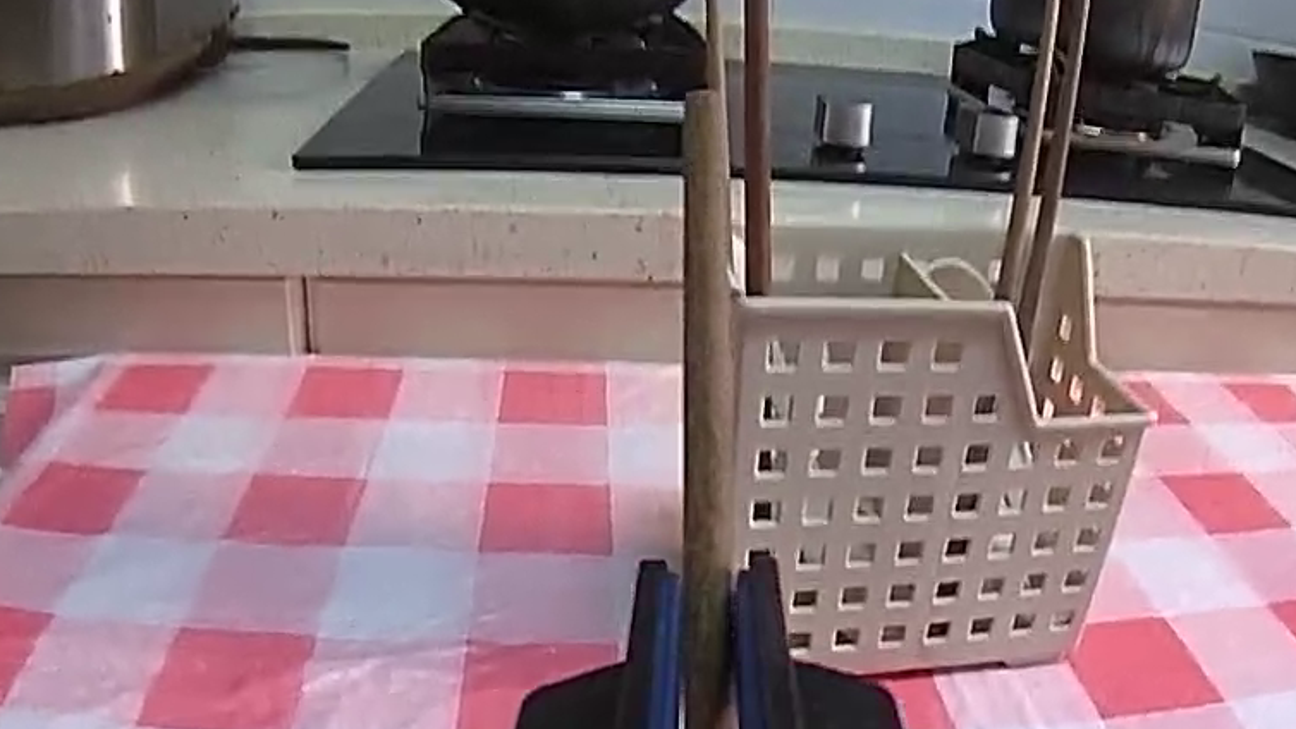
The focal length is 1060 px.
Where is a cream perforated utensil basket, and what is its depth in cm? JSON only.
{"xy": [937, 496], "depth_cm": 33.2}
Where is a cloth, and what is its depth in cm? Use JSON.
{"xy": [241, 604], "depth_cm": 37.3}
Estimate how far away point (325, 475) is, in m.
0.47
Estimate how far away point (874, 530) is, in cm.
33.4
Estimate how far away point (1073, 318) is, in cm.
38.7
